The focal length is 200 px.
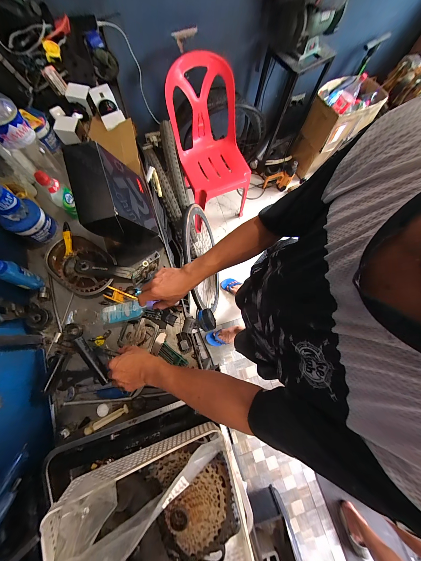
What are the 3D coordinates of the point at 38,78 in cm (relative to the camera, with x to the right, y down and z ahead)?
(-65.3, -76.5, 75.6)

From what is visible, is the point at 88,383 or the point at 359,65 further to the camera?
the point at 359,65

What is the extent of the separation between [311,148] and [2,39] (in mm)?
1732

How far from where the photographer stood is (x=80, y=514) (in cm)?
32.4

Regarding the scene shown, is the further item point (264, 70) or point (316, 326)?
point (264, 70)

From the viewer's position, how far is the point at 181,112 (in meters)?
1.190

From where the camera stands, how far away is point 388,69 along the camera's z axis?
141.3cm

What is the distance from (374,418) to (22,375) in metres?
0.706

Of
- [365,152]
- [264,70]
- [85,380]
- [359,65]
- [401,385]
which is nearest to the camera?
[401,385]

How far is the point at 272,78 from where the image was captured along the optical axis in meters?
1.270

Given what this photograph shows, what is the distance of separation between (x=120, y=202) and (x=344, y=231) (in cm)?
45.6

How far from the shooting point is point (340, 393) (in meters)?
0.223

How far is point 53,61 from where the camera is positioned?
0.758 m

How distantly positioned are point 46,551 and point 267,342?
0.494 m

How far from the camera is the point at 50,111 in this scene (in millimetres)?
722

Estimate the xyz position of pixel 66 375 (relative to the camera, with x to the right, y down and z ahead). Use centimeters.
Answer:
(-39.6, 26.1, 54.1)

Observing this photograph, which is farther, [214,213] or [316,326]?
[214,213]

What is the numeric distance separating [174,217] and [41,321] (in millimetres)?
644

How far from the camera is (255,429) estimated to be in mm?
315

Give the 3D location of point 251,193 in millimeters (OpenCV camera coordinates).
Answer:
(344, -726, 1665)

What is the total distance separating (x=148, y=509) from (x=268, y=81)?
77.99 inches

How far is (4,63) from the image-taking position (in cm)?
64.8

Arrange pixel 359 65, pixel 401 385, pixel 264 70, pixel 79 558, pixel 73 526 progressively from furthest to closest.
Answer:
pixel 359 65, pixel 264 70, pixel 73 526, pixel 79 558, pixel 401 385
